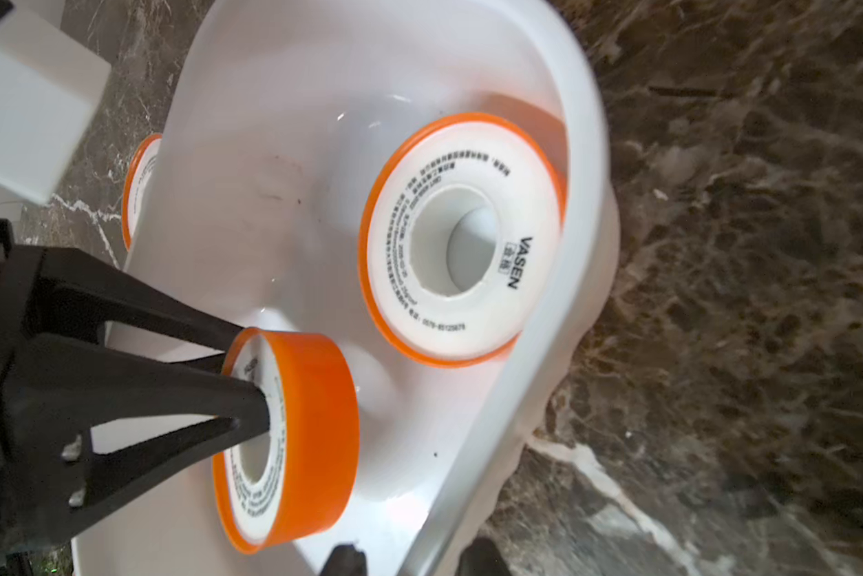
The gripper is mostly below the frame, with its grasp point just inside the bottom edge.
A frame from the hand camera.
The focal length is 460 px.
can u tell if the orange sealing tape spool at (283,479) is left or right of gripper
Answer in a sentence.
Relative to the gripper, the orange sealing tape spool at (283,479) is on the left.
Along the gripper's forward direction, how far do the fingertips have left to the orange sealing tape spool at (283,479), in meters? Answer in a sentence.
The fingertips would come level with the orange sealing tape spool at (283,479) after a forward move of 0.041 m.
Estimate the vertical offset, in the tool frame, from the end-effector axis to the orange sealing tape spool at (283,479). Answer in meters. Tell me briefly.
It's 0.021 m down.
